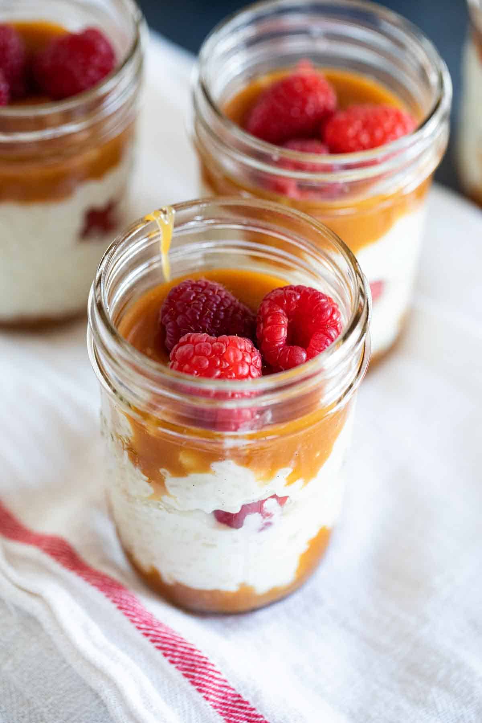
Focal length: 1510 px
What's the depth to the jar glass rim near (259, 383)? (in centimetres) 36.5cm
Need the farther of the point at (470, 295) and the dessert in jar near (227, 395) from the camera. the point at (470, 295)
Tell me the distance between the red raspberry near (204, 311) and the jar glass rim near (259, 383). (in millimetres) 35mm
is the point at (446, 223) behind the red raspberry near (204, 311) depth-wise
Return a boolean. true
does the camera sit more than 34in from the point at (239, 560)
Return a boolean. false
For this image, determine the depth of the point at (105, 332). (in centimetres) 37.8cm
